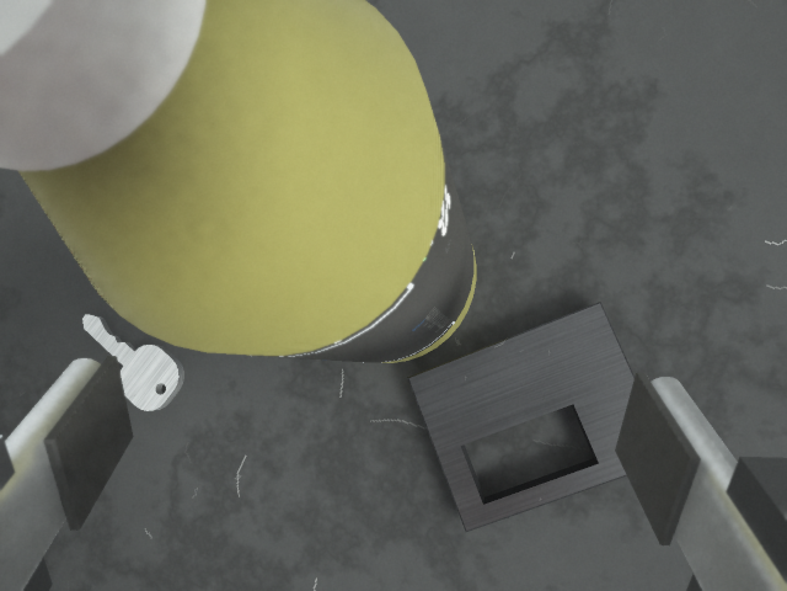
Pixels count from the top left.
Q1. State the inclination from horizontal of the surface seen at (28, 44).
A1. roughly 90°

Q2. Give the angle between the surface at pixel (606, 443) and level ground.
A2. roughly 0°

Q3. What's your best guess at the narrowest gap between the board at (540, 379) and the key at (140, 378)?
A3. roughly 8.0 cm

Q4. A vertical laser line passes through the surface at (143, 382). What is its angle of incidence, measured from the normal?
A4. roughly 0°

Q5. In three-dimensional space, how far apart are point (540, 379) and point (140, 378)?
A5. roughly 13.5 cm

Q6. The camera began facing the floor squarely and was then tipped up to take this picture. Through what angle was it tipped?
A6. roughly 13°

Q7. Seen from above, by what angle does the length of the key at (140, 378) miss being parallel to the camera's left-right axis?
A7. roughly 39°

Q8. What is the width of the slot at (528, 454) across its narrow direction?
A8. roughly 1.8 cm

